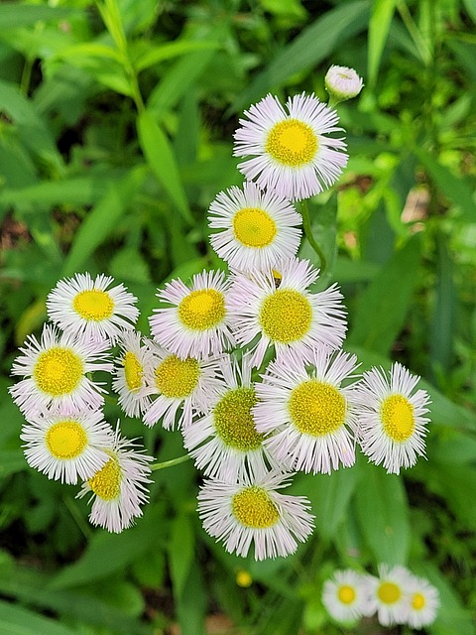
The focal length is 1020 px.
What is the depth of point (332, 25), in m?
0.266
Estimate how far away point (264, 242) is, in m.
0.171
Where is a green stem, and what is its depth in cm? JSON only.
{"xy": [310, 236], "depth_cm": 17.3}
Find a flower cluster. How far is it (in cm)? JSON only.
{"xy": [225, 360], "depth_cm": 16.8}
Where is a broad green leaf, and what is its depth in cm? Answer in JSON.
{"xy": [387, 301], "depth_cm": 24.1}
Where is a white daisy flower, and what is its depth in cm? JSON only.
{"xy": [308, 411], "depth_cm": 16.3}
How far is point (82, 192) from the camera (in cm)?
25.6
